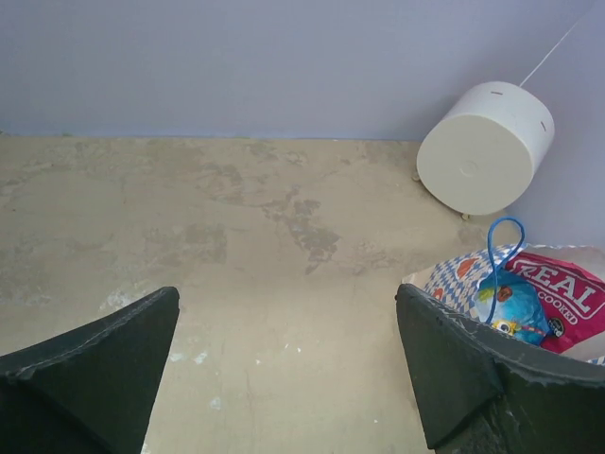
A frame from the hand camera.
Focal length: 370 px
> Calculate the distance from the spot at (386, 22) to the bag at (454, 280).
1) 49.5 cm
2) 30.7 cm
1
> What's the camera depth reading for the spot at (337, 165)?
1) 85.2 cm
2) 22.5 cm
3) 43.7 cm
1
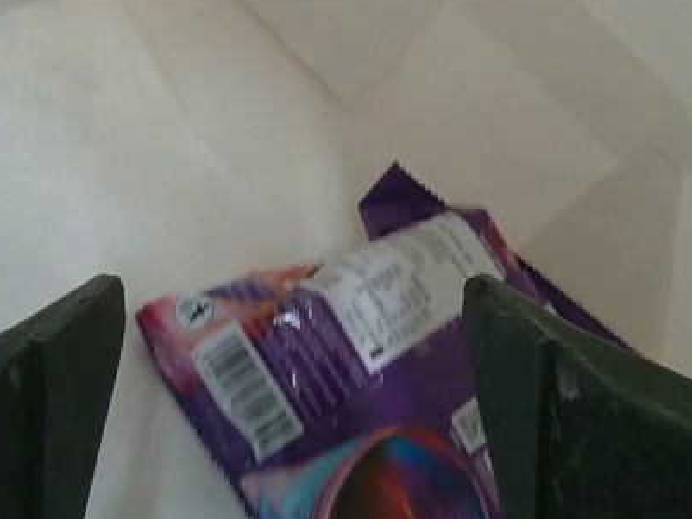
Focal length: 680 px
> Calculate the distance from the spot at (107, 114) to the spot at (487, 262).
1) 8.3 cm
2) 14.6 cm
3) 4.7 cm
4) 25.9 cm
2
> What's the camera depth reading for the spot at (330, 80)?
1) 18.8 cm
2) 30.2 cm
2
